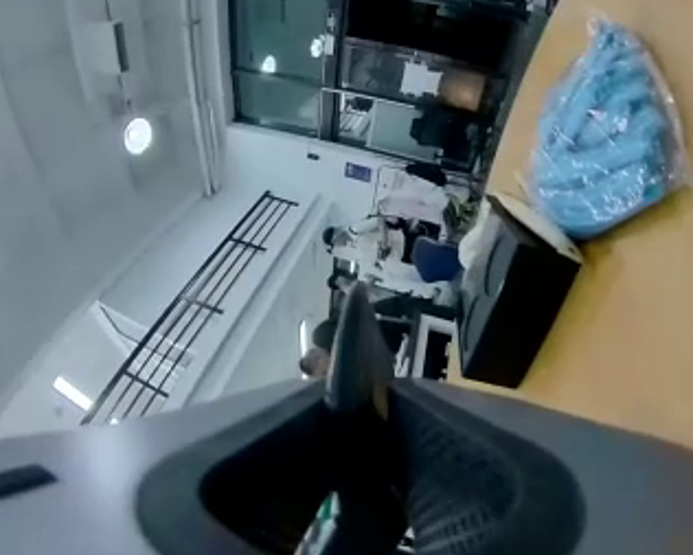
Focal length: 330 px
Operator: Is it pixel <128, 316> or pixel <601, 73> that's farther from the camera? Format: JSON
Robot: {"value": "pixel <128, 316>"}
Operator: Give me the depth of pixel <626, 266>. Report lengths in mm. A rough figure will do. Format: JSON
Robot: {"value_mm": 249}
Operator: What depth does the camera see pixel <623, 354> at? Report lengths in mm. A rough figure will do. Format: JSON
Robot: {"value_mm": 233}
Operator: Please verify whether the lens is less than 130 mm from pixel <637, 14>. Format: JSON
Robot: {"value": false}
